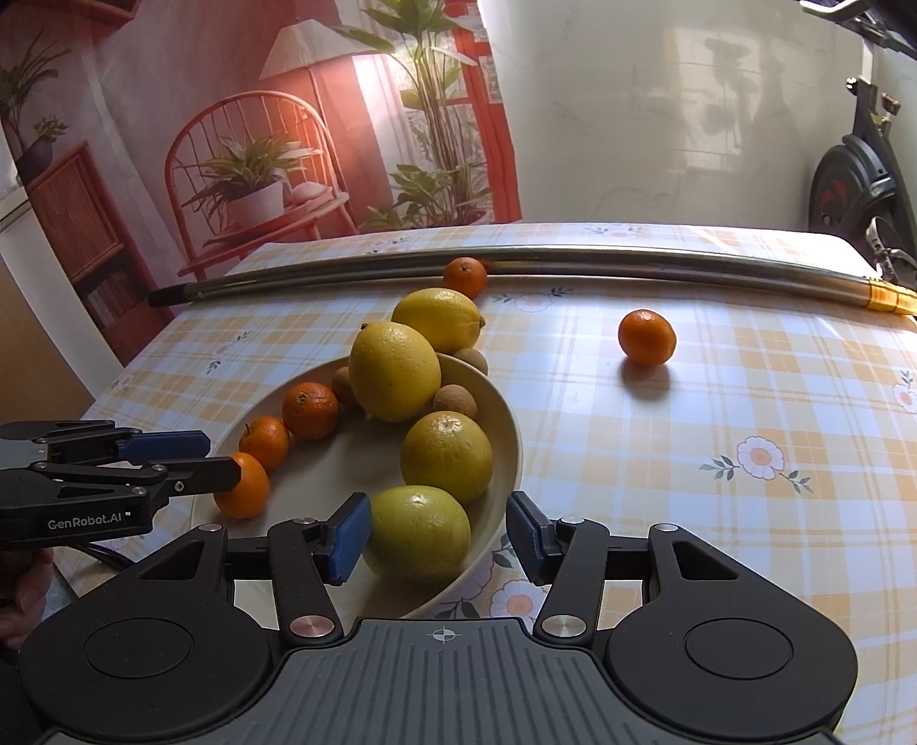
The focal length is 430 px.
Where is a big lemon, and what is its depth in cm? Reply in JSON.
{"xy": [450, 321], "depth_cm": 28.0}
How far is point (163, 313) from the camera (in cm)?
91.4
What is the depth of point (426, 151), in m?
0.99
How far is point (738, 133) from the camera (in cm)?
90.5
